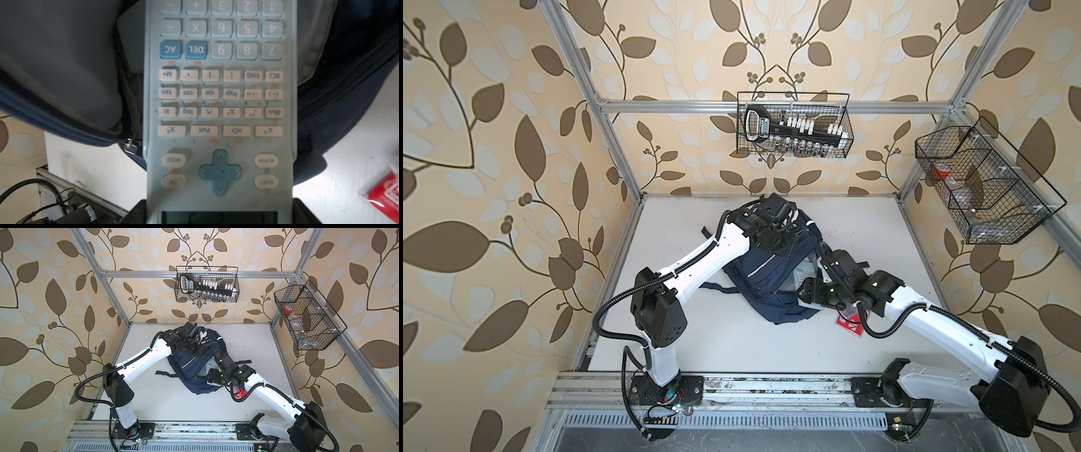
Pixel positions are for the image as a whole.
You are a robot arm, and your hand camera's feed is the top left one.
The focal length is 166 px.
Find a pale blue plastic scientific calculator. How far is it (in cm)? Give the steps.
Position in the image: (219, 85)
Edges: (143, 117), (296, 117)
Apparent size = 296 - 143 = 153 px
Physical size ≈ 7.8 cm
Depth = focal length * physical size / apparent size = 166 * 7.8 / 153 = 8.5 cm
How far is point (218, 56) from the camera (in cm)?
8.4
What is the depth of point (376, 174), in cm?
16.2
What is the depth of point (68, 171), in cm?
41.5
